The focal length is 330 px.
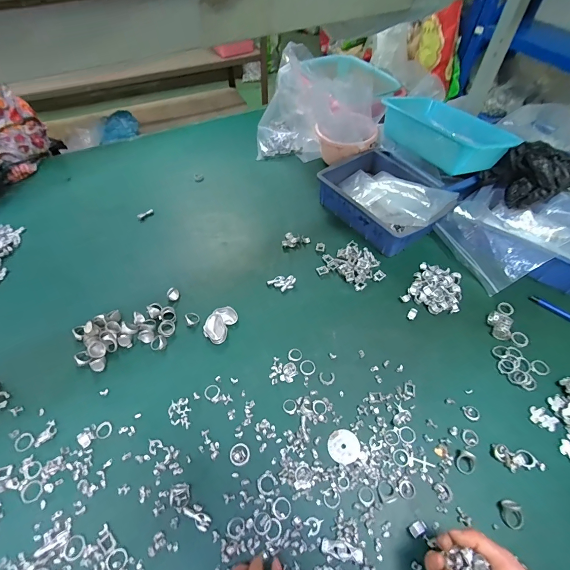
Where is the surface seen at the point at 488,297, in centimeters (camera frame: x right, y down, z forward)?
(37.5, 2.3, 60.2)

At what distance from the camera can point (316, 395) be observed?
0.486m

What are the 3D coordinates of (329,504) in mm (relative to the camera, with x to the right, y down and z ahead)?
(55, 272, 406)

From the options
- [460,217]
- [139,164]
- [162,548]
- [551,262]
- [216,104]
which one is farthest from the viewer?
[216,104]

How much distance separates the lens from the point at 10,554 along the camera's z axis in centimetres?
37.7

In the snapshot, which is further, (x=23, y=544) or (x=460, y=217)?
(x=460, y=217)

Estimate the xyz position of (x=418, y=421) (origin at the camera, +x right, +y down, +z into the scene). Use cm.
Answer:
(18.9, 19.4, 46.5)

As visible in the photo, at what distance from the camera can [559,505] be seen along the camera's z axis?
1.339 feet

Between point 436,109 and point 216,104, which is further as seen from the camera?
point 216,104

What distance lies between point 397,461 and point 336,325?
217 mm

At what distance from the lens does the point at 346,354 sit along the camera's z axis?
0.532m

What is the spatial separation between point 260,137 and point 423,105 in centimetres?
41.3

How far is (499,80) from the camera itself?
2076 mm

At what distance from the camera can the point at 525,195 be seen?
642 mm

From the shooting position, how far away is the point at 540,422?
1.527 ft

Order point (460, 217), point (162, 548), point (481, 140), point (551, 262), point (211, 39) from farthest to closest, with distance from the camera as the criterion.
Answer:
point (481, 140) → point (460, 217) → point (551, 262) → point (162, 548) → point (211, 39)

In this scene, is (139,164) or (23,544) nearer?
(23,544)

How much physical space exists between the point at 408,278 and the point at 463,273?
113 mm

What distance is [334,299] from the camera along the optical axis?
594 millimetres

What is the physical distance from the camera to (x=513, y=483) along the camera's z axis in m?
0.422

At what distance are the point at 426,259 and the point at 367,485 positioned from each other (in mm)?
428

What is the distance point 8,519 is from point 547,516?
0.658 metres

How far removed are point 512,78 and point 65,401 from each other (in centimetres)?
271.3
